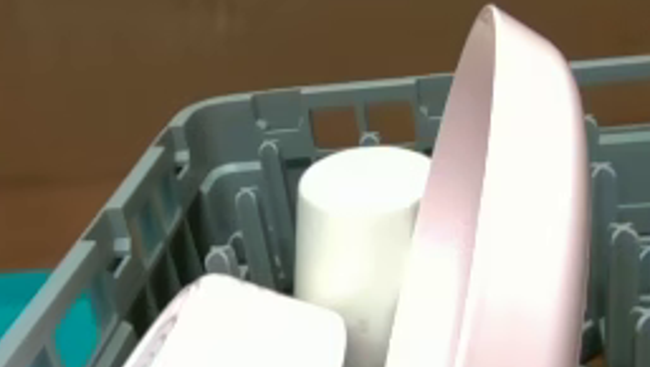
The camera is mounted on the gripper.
Query: Compute the norm of the vector from the surface at (x=332, y=13) to the surface at (x=537, y=62). Tell me briefly.
Result: Close to 429 mm.
Query: Find the distance between the surface at (x=600, y=327) and the camera. Tell me briefly.
Result: Maybe 365 mm.
Query: Which is the more faraway one, the surface at (x=332, y=13) or the surface at (x=537, y=62)? Tell me briefly.
Result: Probably the surface at (x=332, y=13).
Query: distance between the surface at (x=36, y=332) and the surface at (x=600, y=327)? Tell me briefly.
Result: Around 237 mm.
Query: Camera distance of the surface at (x=330, y=34)? Tell me briefly.
Result: 586 mm or so.
Query: How far is the surface at (x=89, y=59) located from the surface at (x=416, y=39)? Answer in a sentence.
Result: I get 244 mm.
Query: The surface at (x=89, y=59) vs the surface at (x=36, y=332): is the first one nearer the camera?
Result: no
Query: From this vantage point, how far off is the surface at (x=416, y=39)? Tell me briefly.
Result: 579 mm.
